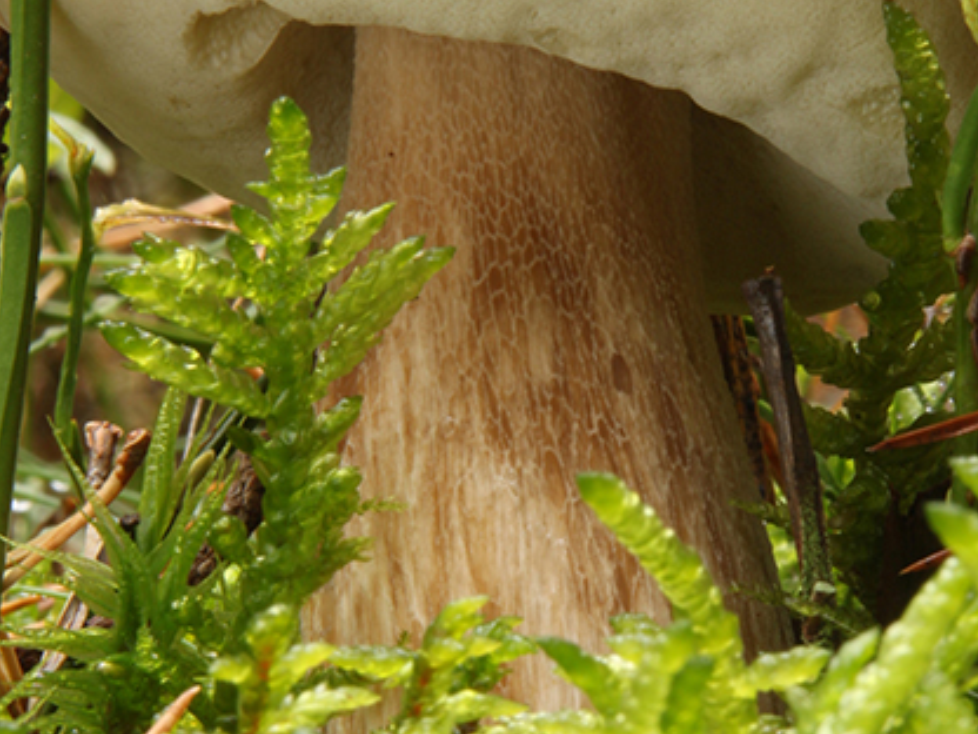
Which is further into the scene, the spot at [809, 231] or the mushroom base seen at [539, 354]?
the spot at [809, 231]
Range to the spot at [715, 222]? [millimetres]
209 mm
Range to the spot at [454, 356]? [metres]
0.158 m
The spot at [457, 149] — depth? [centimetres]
16.7 cm
